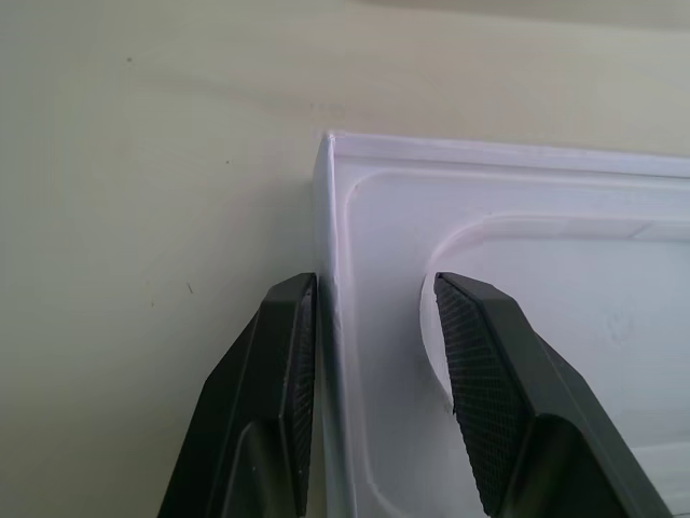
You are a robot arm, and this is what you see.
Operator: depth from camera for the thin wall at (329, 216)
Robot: About 97mm
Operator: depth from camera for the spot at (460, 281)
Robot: About 86mm
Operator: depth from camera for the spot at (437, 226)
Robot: About 112mm
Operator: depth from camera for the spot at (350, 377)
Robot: About 89mm
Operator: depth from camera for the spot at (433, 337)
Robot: About 100mm
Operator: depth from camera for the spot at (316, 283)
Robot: About 90mm
